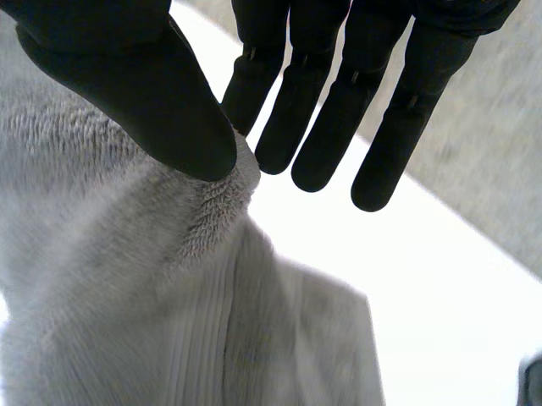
Comparing the point at 298,205 and the point at 272,125, the smaller distance from the camera belongs to the point at 272,125.
The point at 358,52 and the point at 298,205 sit about 25.5 cm from each other.
The Euclidean distance from the point at 373,156 to the point at 345,233 measures 25.2 cm.
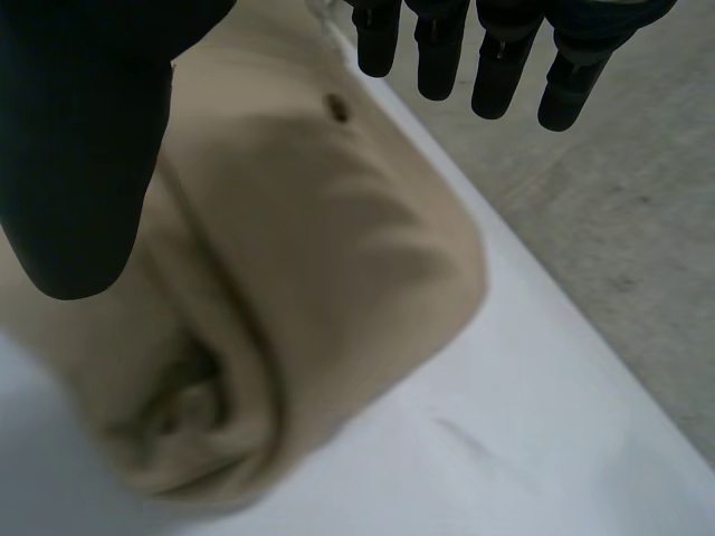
Comparing the point at 701,389 and the point at 503,459, the smaller distance from the camera belongs to the point at 503,459.
The point at 701,389 and the point at 503,459 sit about 50.1 cm from each other.
The Euclidean distance from the point at 466,390 to the point at 526,241 measures 49.4 cm.
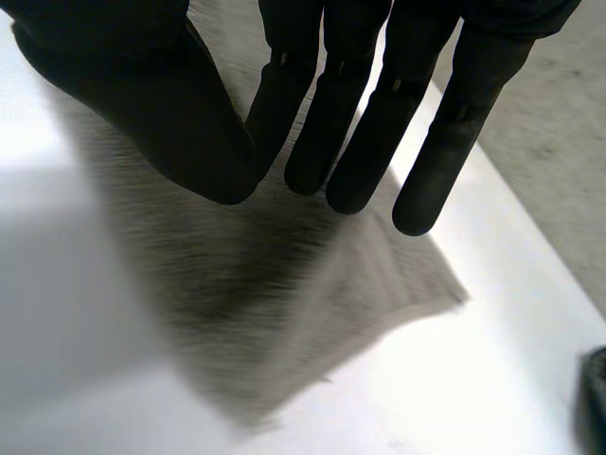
Comparing the point at 490,293 and the towel at 360,283, the smaller distance from the camera belongs to the towel at 360,283.
The towel at 360,283 and the point at 146,423 sit about 12.4 cm from each other.
The Euclidean distance from the point at 144,413 to the point at 33,356 measures 3.3 cm.
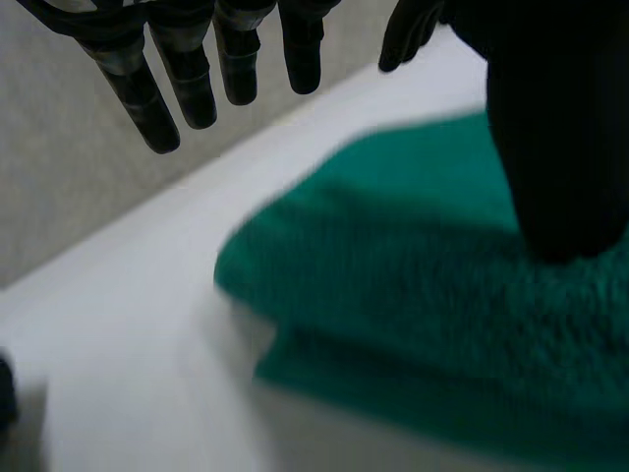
Comparing the point at 437,93 and the point at 131,129, the smaller distance from the camera belongs to the point at 437,93.
The point at 209,132 and the point at 251,158 sit about 16.0 cm from each other.
The Euclidean distance from the point at 41,213 to the point at 215,138 measures 27.7 cm.
